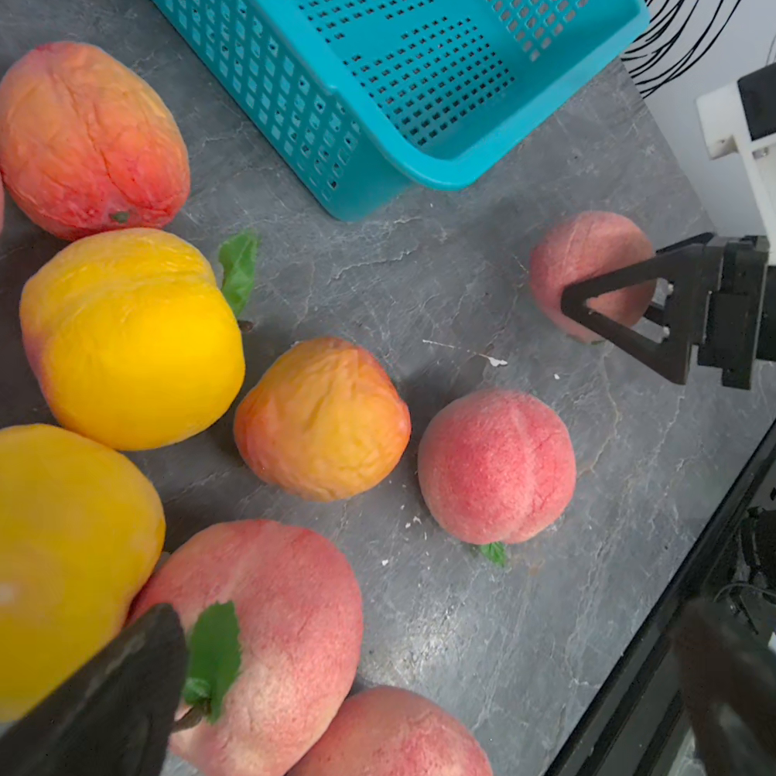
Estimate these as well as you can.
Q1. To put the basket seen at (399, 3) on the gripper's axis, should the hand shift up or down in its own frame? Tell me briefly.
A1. Move up.

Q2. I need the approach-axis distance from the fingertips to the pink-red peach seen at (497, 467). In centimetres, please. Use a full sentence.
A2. The remaining forward travel before the fingers are even with the pink-red peach seen at (497, 467) is 12.6cm.

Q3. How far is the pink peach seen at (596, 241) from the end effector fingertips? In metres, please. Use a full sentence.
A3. The straight-line distance between the gripper tips and the pink peach seen at (596, 241) is 0.254m.

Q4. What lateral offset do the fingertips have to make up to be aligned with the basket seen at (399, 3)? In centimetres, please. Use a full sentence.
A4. The TCP must translate sideways to align with the basket seen at (399, 3), by 2.3cm to the left.

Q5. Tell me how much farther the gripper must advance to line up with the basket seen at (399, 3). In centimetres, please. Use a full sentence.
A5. The approach-axis offset between the TCP and the basket seen at (399, 3) is 42.9cm.

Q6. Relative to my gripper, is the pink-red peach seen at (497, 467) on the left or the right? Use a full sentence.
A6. Compared with the jaws, the pink-red peach seen at (497, 467) is off to the right.

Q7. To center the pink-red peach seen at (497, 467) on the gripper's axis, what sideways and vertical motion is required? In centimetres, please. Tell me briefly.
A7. Go 3.2cm to the right and 7.5cm down.

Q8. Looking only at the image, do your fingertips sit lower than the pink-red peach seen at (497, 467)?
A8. Yes.

